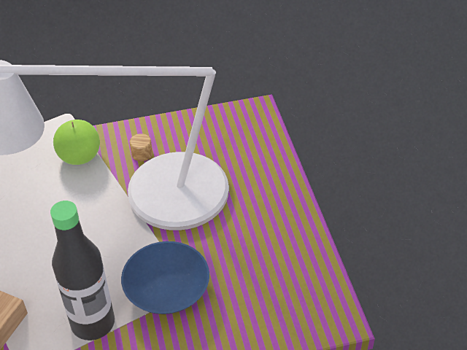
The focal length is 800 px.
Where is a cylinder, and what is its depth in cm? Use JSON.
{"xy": [141, 147], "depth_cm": 126.4}
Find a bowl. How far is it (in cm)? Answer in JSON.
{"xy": [165, 277], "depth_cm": 112.5}
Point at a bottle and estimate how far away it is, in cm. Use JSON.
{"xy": [80, 275], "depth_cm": 96.0}
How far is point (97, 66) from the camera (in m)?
1.03
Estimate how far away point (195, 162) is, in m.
1.26
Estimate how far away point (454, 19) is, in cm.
283.4
